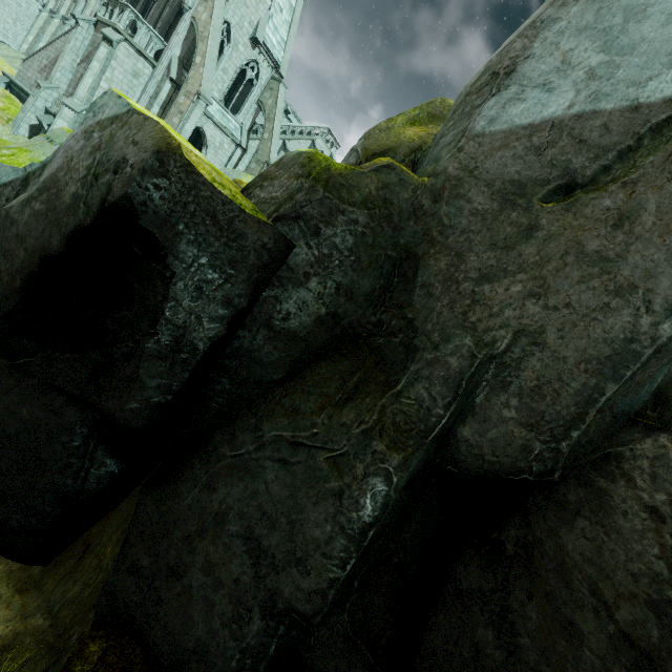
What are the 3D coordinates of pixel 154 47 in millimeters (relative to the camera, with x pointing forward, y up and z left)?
(21297, 18269, 11480)

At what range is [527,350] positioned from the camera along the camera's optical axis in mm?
2385

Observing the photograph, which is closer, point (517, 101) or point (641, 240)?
point (641, 240)

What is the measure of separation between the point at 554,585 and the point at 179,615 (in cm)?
294

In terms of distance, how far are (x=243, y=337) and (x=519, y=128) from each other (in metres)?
2.89

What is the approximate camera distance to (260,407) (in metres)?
3.07

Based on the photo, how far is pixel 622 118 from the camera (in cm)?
251

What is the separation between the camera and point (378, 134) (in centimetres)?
393

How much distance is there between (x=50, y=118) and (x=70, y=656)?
2821cm

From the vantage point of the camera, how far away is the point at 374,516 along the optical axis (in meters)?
2.49

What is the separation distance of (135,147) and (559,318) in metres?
3.14

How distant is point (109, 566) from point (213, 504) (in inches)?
64.4

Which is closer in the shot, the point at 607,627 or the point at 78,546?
the point at 607,627

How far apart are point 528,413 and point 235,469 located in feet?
7.89

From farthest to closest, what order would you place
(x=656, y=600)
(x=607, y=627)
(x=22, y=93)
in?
(x=22, y=93)
(x=607, y=627)
(x=656, y=600)

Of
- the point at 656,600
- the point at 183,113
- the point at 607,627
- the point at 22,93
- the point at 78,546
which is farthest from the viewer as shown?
the point at 22,93

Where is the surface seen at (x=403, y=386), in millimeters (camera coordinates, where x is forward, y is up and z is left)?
(2564, -389, -517)

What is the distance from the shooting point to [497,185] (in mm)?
2709

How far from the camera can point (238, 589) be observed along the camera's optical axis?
278 cm

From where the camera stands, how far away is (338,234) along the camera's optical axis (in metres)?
2.83

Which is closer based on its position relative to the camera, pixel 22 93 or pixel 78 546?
pixel 78 546

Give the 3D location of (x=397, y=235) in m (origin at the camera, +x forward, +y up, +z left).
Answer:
(2.92, 0.87, -0.53)

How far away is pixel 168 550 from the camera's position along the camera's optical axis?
9.92 feet
